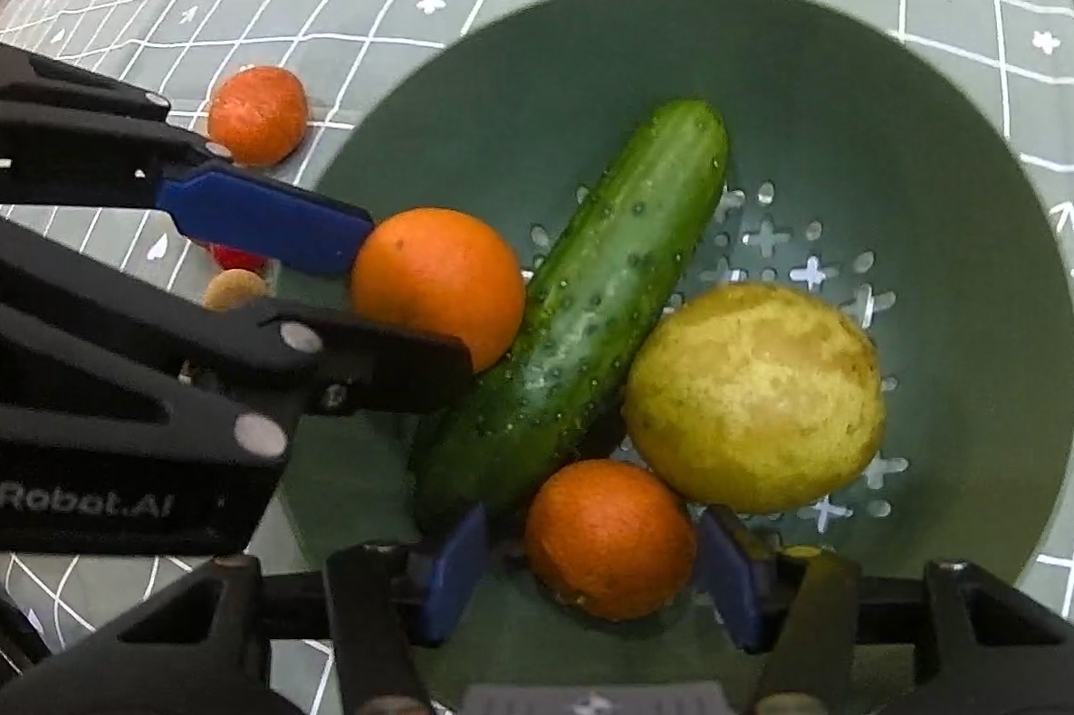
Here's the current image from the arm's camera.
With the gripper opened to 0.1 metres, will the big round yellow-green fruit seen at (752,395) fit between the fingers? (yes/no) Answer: yes
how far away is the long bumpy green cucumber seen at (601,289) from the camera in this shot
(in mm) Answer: I'd estimate 179 millimetres.
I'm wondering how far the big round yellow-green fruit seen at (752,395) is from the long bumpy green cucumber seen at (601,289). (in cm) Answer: 5.0 centimetres or so.
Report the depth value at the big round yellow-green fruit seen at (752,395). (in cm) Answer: I'd estimate 15.5 centimetres.
